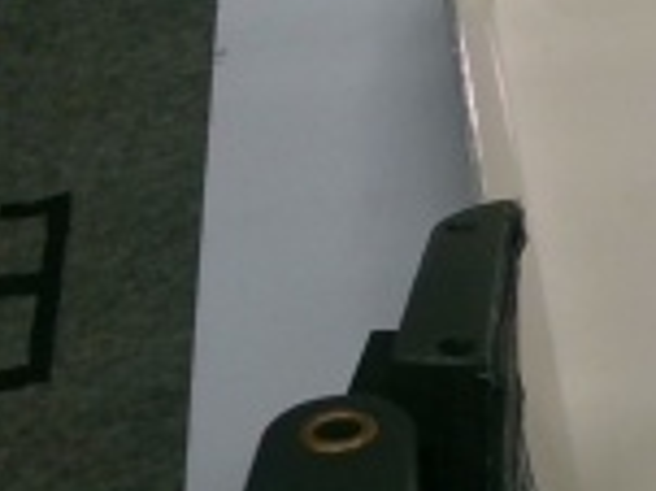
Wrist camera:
(1) Check whether point [579, 297] lies at a greater depth than point [6, 41]. Answer yes or no.
Solution: no
(2) Distance between point [188, 197] and point [258, 115] please
I need it in cm. Digits only.
Solution: 79.4
(3) Pick the nearer of point [188, 197] and point [258, 115].
Solution: point [258, 115]
(4) Estimate, in the real 3D scene, the distance from point [297, 232] to point [6, 41]. I need it in cm. Digits only.
Solution: 103.5
(5) Q: distance between point [306, 41] and point [579, 297]? I need it in cm. Digits only.
Solution: 7.7
(6) Estimate the distance from the camera to point [306, 41]. I need it in cm. Digits only.
Solution: 18.8
(7) What depth would a depth sensor at the camera report for point [297, 232]? I need it in cm. Digits only.
Solution: 16.6
